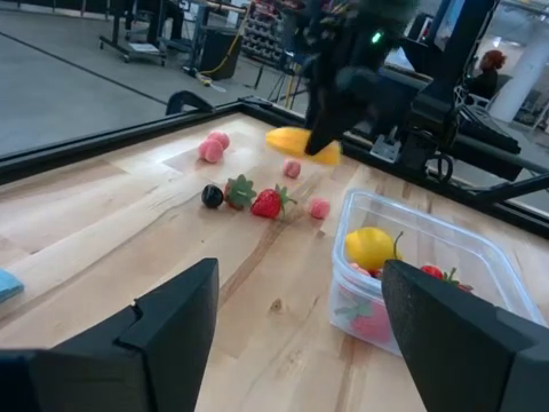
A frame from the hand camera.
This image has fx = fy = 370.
measured fingertip distance to the red strawberry near (x=271, y=200) = 34.1 cm
the lemon near (x=368, y=242) L-R distance from jaws = 9.4 cm right
the dark berry near (x=213, y=198) left-right offset = 7.6 cm left
